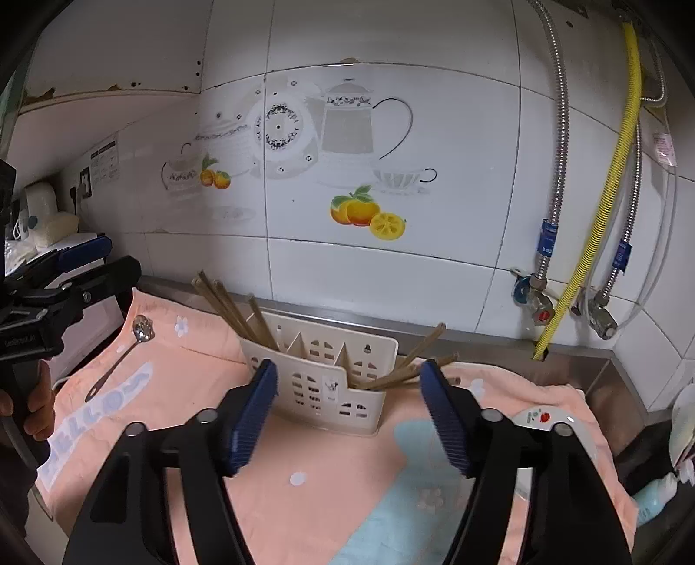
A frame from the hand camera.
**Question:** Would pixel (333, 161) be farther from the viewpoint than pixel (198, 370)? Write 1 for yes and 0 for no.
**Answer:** 0

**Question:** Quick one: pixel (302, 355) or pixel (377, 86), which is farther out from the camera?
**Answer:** Pixel (302, 355), it's more distant.

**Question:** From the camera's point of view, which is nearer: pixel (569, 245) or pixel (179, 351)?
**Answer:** Pixel (569, 245) is closer to the camera.

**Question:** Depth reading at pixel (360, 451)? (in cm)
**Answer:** Around 32.2 cm.

